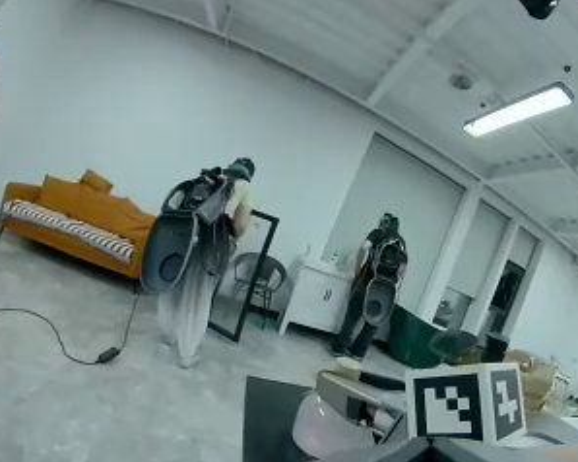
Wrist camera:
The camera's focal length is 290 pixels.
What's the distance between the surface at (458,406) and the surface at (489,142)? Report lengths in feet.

12.0 ft

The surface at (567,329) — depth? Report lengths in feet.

9.8 ft

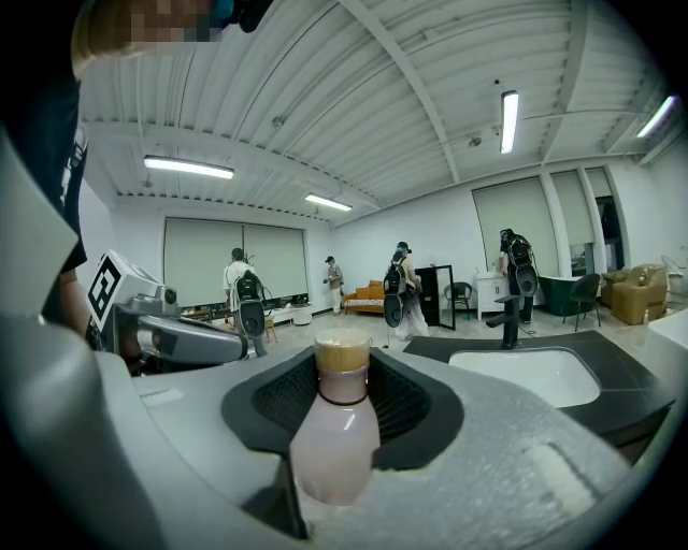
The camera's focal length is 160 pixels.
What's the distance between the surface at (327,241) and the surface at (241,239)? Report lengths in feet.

8.3 ft

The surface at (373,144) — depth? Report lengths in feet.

6.4 ft

